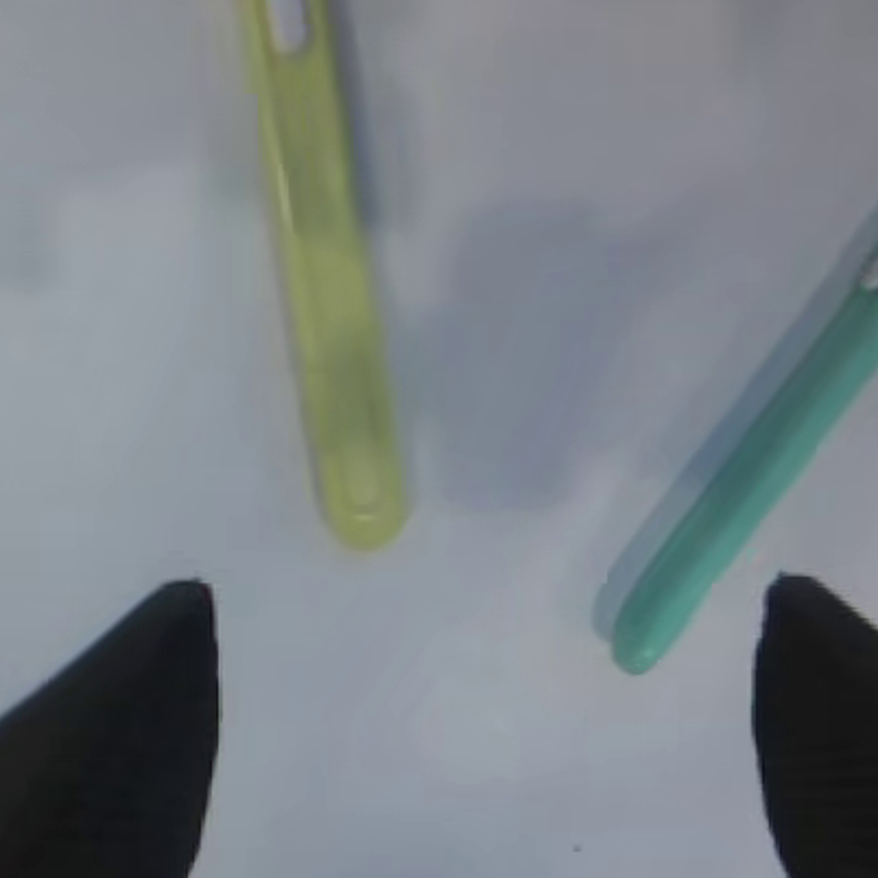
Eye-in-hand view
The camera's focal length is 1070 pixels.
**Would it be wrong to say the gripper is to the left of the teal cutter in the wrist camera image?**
No

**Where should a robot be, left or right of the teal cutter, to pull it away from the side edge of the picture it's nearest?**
Left

